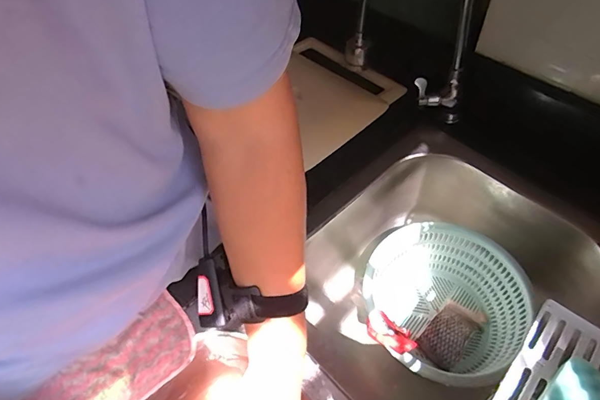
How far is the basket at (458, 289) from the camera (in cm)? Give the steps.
Endpoints: (359, 306), (533, 306)
Physical span ~ 28.6 cm
Span in pixels = 533 - 359 = 174 px
Focal length ~ 400 px
Distance from the camera = focal length * physical span / span in pixels = 400 * 28.6 / 174 = 65.7 cm
